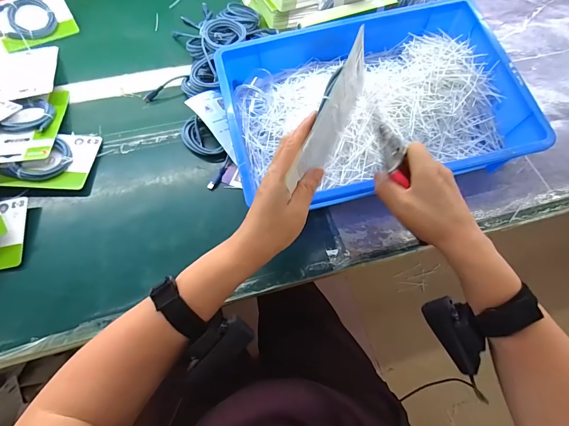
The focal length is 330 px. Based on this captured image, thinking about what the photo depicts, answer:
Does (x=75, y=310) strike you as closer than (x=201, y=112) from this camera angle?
Yes

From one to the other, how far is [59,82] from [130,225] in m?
0.33

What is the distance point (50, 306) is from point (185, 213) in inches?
7.80

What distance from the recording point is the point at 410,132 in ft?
1.50

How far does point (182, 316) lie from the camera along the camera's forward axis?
31.3 centimetres

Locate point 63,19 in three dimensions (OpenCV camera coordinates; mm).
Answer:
(-444, -393, 664)

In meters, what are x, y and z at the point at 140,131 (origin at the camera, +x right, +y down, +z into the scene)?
(-0.240, -0.139, 0.556)

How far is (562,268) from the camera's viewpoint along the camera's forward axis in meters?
1.59

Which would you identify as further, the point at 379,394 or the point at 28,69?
the point at 28,69

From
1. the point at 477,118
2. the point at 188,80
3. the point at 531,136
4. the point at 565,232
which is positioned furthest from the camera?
the point at 565,232

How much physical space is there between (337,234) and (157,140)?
0.33 m

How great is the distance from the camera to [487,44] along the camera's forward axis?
1.593 ft

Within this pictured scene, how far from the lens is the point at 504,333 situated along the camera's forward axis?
28.8 centimetres

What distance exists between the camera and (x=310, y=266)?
0.45 meters

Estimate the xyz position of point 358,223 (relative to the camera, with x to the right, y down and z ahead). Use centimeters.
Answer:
(10.8, 1.5, 46.9)

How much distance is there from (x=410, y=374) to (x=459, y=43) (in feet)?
3.04

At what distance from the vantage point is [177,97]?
58.2cm

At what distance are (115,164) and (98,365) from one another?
0.33 metres

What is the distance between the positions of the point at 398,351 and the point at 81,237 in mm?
963

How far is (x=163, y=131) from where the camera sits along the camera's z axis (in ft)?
1.83

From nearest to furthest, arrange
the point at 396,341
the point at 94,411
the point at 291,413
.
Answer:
the point at 94,411 < the point at 291,413 < the point at 396,341

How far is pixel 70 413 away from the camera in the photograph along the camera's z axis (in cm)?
28.2

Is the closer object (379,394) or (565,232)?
(379,394)
